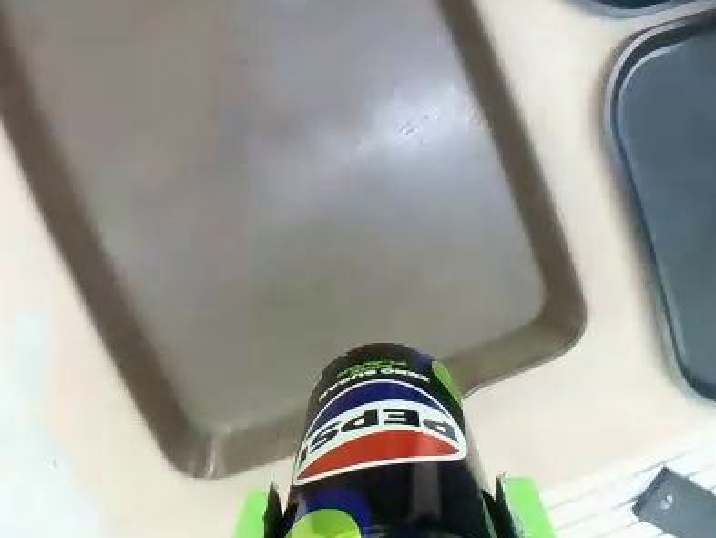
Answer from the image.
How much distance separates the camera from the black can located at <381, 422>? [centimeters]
I'd estimate 14.8 centimeters.
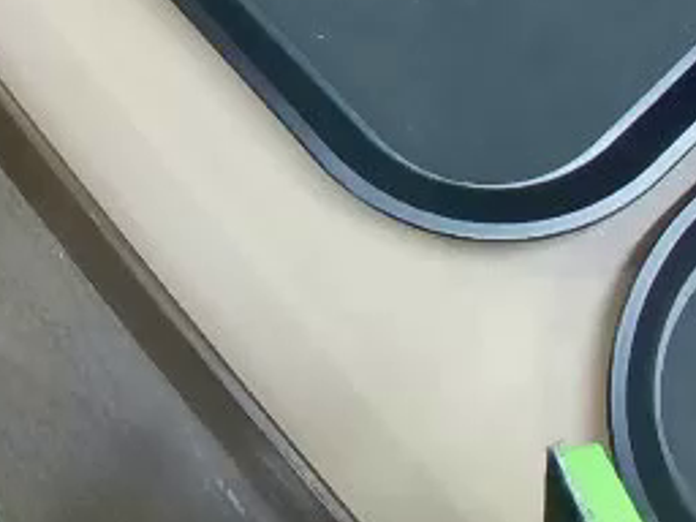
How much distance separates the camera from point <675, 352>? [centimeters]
I'd estimate 24.0 centimeters.
